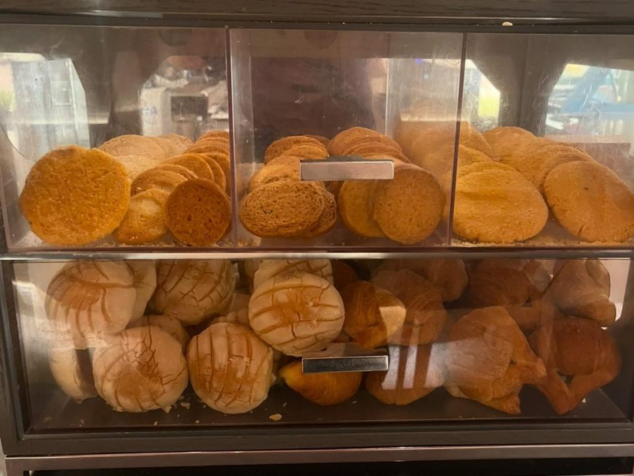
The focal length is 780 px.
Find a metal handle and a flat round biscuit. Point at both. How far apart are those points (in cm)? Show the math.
Metal handle: at (346, 168), depth ≈ 86.4 cm
Flat round biscuit: at (75, 196), depth ≈ 89.8 cm
Gap in the image plane ≈ 31.0 cm
Depth gap = 89.8 − 86.4 = 3.4 cm
Total distance = √(gap in the image plane² + depth gap²) = √(31.0² + 3.4²) = 31.2 cm
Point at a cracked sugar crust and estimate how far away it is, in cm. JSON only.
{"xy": [140, 370], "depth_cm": 95.4}
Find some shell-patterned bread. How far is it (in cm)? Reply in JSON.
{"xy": [296, 313], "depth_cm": 94.9}
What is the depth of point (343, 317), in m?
0.966
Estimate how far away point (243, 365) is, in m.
0.955
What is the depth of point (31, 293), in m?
0.935
